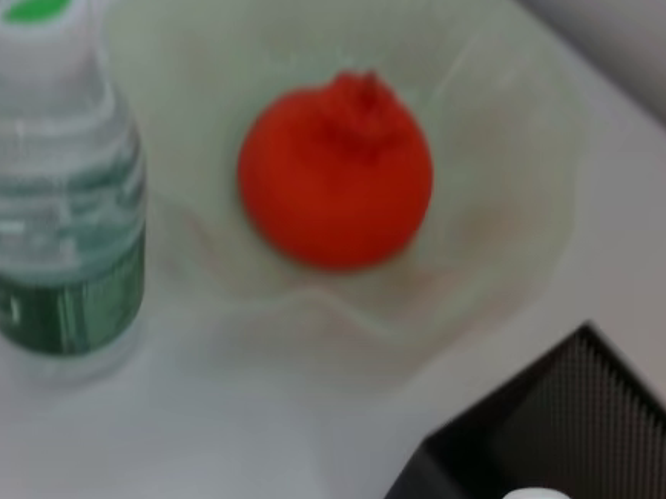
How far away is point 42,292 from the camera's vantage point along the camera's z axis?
0.30 m

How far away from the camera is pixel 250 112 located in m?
0.45

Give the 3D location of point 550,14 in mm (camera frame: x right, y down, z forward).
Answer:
(125, -136, 535)

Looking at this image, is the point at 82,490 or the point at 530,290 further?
the point at 530,290

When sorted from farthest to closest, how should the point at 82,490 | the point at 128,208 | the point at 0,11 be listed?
the point at 82,490 > the point at 128,208 > the point at 0,11

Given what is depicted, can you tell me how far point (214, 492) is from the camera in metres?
0.36

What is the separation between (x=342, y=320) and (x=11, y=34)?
0.694ft

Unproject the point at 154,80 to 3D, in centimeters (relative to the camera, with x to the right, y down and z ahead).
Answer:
(-8.0, -7.6, 41.3)

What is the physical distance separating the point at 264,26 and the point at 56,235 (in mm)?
206

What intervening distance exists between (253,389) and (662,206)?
0.23 metres

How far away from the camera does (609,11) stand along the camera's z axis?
50.3cm

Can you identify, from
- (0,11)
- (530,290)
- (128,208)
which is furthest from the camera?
(530,290)

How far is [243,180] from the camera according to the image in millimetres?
403

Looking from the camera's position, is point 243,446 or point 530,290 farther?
point 530,290

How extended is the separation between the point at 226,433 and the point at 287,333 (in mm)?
51

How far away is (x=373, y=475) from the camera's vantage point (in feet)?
1.22

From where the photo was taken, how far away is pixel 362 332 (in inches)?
15.81

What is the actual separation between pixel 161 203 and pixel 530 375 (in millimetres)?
197

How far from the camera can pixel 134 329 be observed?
36.8 cm

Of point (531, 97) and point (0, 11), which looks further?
point (531, 97)

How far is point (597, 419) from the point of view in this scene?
0.31m

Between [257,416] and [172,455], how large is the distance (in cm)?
3.6

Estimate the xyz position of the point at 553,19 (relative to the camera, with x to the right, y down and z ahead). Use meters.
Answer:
(0.127, -0.133, 0.534)
